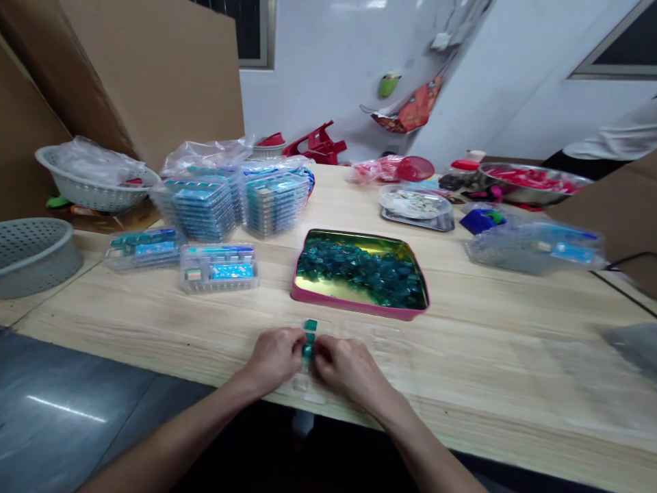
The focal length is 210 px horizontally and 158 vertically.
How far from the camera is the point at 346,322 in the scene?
0.413 m

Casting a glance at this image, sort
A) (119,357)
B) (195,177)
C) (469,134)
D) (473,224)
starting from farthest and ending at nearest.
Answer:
(469,134) > (473,224) > (195,177) > (119,357)

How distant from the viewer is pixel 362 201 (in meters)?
0.868

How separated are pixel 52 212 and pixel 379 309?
83.7cm

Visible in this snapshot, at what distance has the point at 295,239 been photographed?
1.938 ft

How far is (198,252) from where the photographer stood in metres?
0.369

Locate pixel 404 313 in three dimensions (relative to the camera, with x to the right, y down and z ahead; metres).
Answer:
(0.126, 0.156, 0.425)

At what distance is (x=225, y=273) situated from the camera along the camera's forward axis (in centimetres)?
37.4

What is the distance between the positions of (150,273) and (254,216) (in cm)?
29.7

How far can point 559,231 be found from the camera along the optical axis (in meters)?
0.588

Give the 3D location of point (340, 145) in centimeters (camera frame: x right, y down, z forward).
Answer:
(8.3, -112.5, 189.5)

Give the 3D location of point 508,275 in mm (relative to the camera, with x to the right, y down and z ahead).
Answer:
(421, 94, 660)

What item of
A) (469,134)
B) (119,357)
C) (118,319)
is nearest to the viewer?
(119,357)

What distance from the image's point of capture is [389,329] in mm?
429

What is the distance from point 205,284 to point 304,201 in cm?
36.5

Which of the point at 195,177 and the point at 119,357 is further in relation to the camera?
the point at 195,177

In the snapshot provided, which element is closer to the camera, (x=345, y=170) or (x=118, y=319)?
(x=118, y=319)

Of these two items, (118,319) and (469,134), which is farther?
(469,134)

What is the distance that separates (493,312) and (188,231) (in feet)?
2.308

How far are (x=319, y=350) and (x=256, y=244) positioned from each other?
34.8cm

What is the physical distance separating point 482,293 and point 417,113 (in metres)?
1.597

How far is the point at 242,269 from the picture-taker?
0.393 m

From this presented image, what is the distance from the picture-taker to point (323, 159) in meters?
1.655
